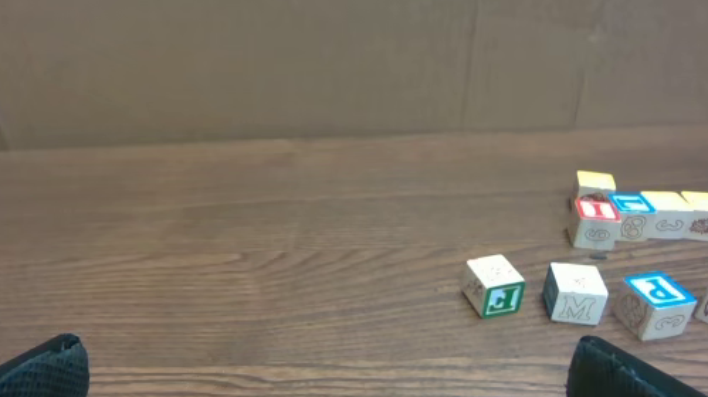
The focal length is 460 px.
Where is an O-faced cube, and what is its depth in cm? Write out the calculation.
Position in the image: (654, 304)
Edges: (633, 331), (673, 279)
Size in the image = sqrt((673 - 633)**2 + (331 - 279)**2) = 66 px
True size ~ 4.3 cm
Depth = focal length * true size / size in the image = 460 * 4.3 / 66 = 30.0 cm
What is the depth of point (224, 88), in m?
0.594
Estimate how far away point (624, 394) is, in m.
0.072
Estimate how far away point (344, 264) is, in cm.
38.4
